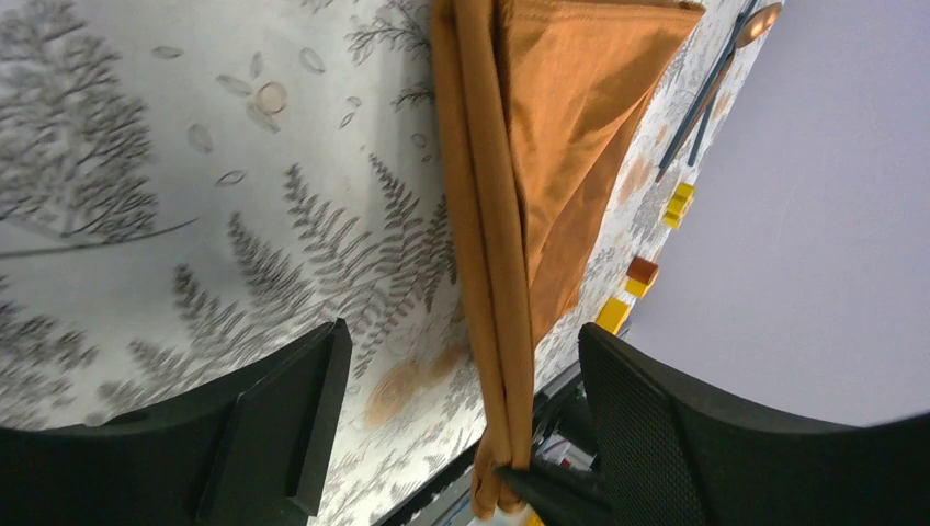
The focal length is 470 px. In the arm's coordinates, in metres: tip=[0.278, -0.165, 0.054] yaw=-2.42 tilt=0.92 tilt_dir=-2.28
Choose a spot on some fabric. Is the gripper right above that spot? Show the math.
Fabric: at (551, 66)
Going straight down, the gripper lands at: (361, 267)
Gap right in the picture ≈ 0.098 m
Gap up in the picture ≈ 0.046 m
Picture right, in the arm's axes = (cos(yaw), sin(yaw)) = (cos(-2.42), sin(-2.42)) = (-0.751, -0.661)
Picture up, in the arm's axes = (-sin(yaw), cos(yaw)) = (0.661, -0.751)
Move = gap right × picture right + gap up × picture up = 0.098 × (-0.751, -0.661) + 0.046 × (0.661, -0.751) = (-0.043, -0.099) m
New position = tip + move = (0.278, -0.165) + (-0.043, -0.099) = (0.235, -0.264) m
Length of the move = √((-0.043)² + (-0.099)²) = 0.108 m
Lined up (within 0.02 m)? 0.108 ≥ 0.02, so no
